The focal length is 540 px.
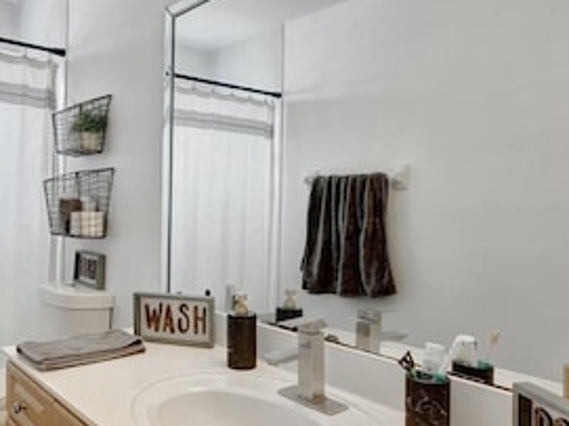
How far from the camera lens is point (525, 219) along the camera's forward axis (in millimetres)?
1081

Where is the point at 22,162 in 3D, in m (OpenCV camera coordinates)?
(-1.26, -0.24, 2.37)

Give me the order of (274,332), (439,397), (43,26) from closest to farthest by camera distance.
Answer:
(439,397), (274,332), (43,26)

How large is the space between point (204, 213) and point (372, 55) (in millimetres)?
700

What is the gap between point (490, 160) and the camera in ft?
3.69

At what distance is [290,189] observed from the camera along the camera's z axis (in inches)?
57.6

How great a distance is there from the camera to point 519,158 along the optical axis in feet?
3.57

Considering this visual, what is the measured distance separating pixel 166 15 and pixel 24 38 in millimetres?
1477

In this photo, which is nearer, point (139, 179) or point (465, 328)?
point (465, 328)

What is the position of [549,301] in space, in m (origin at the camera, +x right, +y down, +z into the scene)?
(0.44, 0.15, 1.06)

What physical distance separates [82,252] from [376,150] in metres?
1.45

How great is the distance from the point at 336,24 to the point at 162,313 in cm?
94

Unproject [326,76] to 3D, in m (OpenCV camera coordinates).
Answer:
(0.09, -0.34, 1.39)

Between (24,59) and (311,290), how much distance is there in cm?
183

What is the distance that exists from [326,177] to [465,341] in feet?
1.59

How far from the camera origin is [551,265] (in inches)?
41.6

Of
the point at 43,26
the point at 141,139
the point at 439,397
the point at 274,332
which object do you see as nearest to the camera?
the point at 439,397

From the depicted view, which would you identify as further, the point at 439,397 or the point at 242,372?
the point at 242,372

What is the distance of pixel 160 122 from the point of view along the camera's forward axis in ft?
5.93

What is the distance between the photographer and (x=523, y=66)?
42.5 inches

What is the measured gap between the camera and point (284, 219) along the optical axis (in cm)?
148

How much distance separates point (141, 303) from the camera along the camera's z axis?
5.25 ft

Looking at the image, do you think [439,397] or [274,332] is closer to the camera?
[439,397]
